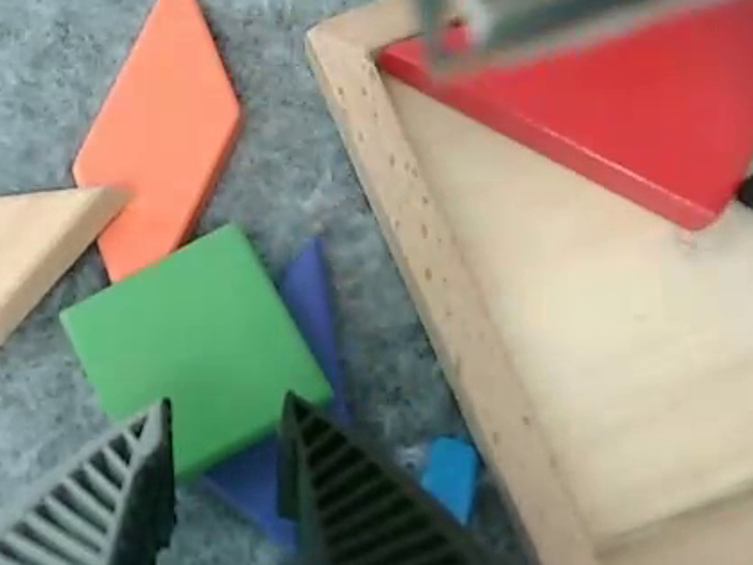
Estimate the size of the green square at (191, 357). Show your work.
Real span ~ 3.4 cm
Opposite edges: (105, 406), (283, 307)
Span in pixels = sqrt((283 - 105)**2 + (406 - 307)**2) = 204 px
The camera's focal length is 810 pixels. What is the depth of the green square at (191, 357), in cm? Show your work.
Distance = focal length * real span / span in pixels = 810 * 3.4 / 204 = 13.5 cm
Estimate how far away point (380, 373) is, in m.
0.152
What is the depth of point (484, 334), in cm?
14.4
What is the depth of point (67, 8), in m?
0.172
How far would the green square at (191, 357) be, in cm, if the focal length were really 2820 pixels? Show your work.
Distance = focal length * real span / span in pixels = 2820 * 3.4 / 204 = 47.0 cm
